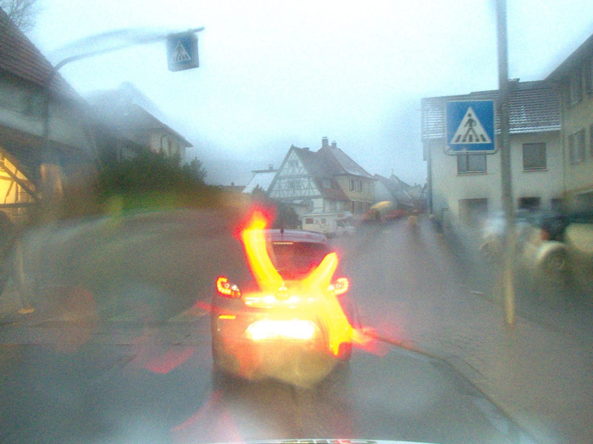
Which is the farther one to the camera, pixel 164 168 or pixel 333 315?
pixel 164 168

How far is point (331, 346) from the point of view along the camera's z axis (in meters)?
6.21

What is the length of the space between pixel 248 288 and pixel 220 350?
2.18 ft

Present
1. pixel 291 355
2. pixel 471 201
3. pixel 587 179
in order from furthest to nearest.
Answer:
pixel 471 201 > pixel 587 179 > pixel 291 355

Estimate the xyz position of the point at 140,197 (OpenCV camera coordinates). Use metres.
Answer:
(-6.44, -0.98, 24.71)

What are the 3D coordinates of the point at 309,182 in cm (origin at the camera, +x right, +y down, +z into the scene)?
(155, -462, 7350)

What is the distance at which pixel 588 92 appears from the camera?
23432 millimetres

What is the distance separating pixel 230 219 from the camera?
3194 centimetres

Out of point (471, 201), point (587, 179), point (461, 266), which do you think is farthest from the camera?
point (471, 201)

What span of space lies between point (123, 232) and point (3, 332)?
1645 centimetres

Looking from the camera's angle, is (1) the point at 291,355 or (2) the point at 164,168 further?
(2) the point at 164,168

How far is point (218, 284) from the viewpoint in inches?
245

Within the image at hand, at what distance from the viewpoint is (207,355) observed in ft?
20.0

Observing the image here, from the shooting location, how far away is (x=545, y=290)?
41.3 feet

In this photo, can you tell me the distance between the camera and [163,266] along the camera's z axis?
68.3ft

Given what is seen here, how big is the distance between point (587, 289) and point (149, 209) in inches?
690

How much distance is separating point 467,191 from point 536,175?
12.0ft

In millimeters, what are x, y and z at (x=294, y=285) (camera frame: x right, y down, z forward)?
(-27, 638, 6252)

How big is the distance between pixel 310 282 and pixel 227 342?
3.39 ft

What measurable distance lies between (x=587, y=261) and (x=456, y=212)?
20.5 m

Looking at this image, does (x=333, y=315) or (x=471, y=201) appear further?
(x=471, y=201)

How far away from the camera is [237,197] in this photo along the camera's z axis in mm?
32909

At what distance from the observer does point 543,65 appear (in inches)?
344
